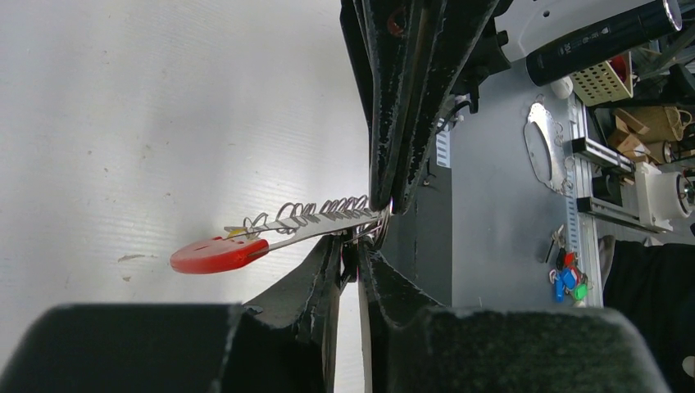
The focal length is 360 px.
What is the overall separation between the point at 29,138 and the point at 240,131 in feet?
0.503

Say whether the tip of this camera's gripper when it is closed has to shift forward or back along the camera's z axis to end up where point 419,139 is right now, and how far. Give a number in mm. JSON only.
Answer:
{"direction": "back", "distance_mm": 51}

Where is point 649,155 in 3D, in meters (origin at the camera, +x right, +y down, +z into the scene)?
(2.353, -0.352, 2.782)

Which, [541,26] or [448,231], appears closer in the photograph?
[541,26]

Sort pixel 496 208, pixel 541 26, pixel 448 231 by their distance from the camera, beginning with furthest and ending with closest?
pixel 496 208 → pixel 448 231 → pixel 541 26

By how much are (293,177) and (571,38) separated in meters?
0.553

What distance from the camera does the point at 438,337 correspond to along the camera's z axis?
0.032 metres

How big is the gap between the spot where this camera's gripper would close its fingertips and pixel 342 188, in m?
0.247

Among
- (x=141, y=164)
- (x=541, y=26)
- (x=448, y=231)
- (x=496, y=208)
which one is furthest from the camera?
(x=496, y=208)

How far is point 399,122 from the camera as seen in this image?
0.097m

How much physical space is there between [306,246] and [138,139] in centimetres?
17.6

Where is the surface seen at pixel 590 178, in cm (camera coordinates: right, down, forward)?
(50.7, -4.4, 75.1)

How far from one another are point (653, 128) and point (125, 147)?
3597mm

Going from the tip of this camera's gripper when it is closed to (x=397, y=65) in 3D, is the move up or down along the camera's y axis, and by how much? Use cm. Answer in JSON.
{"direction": "up", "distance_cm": 5.2}

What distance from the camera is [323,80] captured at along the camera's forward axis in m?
0.401

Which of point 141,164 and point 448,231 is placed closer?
point 141,164

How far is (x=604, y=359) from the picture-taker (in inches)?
1.21

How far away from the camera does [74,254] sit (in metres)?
0.254

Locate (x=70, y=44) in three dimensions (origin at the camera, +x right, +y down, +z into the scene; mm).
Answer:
(-218, -120, 271)

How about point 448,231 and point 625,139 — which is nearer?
point 448,231

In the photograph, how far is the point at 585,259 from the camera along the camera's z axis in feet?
2.269

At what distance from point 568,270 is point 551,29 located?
457 millimetres

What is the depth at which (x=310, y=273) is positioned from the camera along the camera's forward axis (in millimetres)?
100

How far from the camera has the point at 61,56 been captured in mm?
267

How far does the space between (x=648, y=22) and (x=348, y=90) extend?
0.469m

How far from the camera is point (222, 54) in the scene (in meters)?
0.339

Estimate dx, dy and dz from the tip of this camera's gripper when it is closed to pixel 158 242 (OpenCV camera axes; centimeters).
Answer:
(-15.5, 1.7, 13.6)
